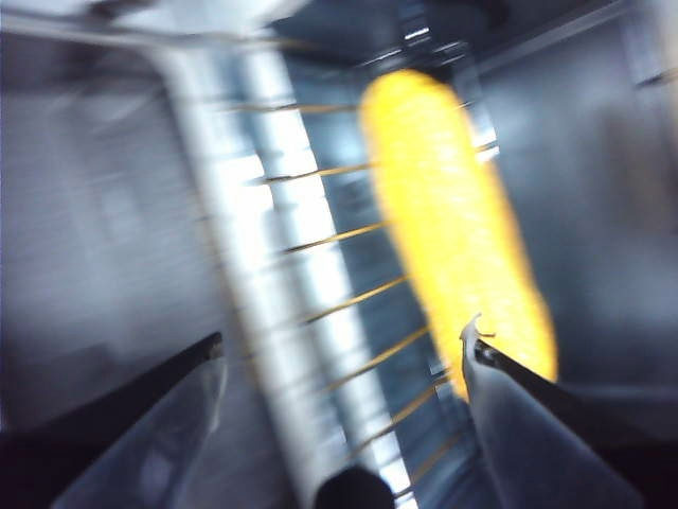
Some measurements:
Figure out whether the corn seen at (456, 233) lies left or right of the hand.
right
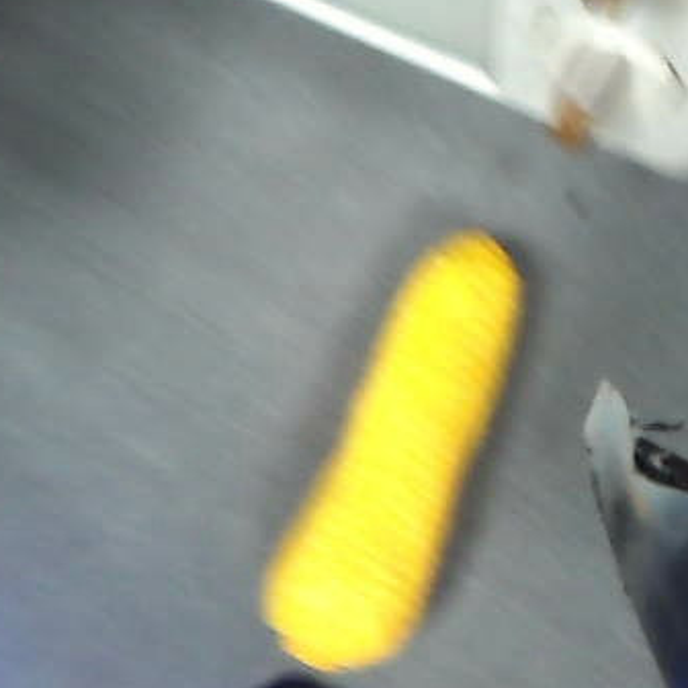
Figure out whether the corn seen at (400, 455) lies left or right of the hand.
right
